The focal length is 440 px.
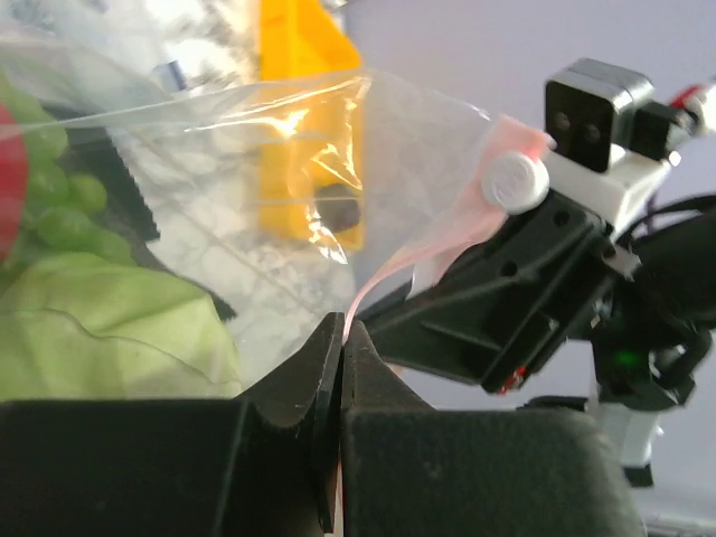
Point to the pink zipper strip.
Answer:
(385,270)

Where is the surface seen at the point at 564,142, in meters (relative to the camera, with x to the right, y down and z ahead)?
(0.103, -0.067, 0.220)

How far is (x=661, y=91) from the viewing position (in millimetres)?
726

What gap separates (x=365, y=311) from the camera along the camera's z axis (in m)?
0.20

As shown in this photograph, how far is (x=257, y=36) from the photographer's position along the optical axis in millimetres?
625

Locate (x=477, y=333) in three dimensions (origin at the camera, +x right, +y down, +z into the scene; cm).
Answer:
(5.7, 3.0, 21.6)

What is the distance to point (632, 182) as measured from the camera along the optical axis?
0.20 m

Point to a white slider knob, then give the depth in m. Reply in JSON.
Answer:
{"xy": [512, 179], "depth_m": 0.205}

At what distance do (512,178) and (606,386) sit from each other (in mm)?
182

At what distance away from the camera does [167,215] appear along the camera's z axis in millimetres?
462

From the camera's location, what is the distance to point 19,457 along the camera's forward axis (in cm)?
3.1

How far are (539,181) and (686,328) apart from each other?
0.478 feet

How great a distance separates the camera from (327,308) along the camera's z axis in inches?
31.69

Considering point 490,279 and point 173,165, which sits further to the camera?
point 173,165

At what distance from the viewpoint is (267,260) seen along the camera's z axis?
0.63 meters

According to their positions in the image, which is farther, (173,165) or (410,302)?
(173,165)

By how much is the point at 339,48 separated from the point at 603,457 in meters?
0.86

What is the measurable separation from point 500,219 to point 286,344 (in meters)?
0.52

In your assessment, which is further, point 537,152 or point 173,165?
point 173,165
